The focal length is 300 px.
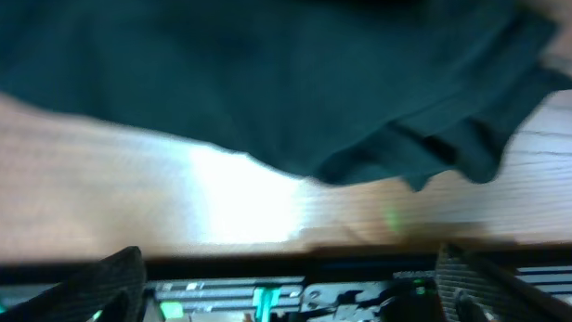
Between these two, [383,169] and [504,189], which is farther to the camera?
[504,189]

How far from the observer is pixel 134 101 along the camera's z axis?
6.51 inches

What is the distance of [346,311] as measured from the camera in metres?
0.281

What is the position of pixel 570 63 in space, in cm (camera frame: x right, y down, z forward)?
(16.8, -5.8, 17.5)

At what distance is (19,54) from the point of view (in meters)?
0.147

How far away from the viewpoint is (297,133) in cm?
17.7

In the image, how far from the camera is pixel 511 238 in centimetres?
28.1

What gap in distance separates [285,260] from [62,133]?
196 mm

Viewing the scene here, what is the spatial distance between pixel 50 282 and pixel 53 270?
0.034ft

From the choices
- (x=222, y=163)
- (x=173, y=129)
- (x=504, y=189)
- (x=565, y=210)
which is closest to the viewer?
(x=173, y=129)

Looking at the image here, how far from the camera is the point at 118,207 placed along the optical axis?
0.223 m

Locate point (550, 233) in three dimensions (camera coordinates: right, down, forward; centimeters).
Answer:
(24.8, 6.8, 27.9)

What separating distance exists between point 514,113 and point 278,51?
0.147 m

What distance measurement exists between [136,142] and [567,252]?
398 millimetres

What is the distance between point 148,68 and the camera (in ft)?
0.509

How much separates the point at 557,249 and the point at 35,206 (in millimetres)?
459

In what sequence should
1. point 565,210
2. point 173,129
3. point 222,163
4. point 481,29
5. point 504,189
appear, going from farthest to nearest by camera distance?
1. point 565,210
2. point 504,189
3. point 222,163
4. point 173,129
5. point 481,29

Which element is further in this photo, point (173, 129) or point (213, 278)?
point (213, 278)

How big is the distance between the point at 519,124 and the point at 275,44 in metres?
0.158

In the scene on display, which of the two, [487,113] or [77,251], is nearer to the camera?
[487,113]

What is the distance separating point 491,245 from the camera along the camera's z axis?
0.935ft

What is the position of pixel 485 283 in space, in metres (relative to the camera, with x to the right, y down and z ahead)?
(0.047, 0.029, 0.071)

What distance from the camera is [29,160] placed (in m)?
0.192
